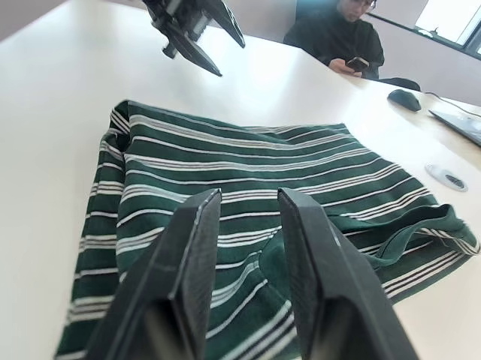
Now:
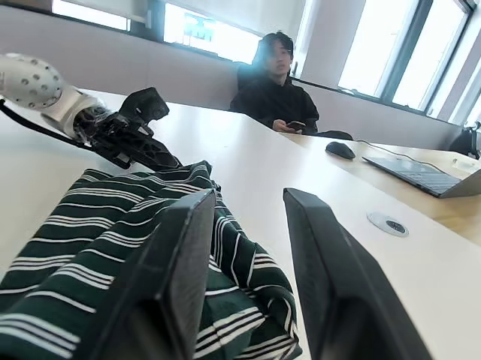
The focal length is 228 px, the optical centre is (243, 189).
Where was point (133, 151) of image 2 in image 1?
moved
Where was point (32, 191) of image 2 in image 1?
[111, 102]
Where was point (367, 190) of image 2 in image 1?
[429, 143]
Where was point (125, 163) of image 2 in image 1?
moved
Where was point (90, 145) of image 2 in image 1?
moved
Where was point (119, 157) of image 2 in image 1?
moved
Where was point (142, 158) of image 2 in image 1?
moved
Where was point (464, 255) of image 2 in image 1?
out of view
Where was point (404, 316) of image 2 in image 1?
on the gripper
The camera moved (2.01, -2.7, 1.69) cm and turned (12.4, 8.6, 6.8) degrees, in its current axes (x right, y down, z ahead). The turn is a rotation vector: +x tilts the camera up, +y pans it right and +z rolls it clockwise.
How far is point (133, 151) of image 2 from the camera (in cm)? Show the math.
Same point in image 1: it moved, so can't triangulate
Estimated depth ~ 30.7 cm
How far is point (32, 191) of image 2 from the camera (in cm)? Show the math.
Same point in image 1: (111, 102)
Lens distortion: small
With the camera's turn undone = (111, 102) rotated by (-12.4, -8.6, -6.8) degrees = (62, 168)
Disparity in x = 62 - 32 = 30 px
Pixels from centre = 62 - 243 = -181 px
Depth = (focal length * move right - pixels from centre * move ahead) / disparity = (228 * 2.01 - (-181) * 1.69) / 30 = (458.28 - (-305.89)) / 30 = 764.17 / 30 = 25.5 cm
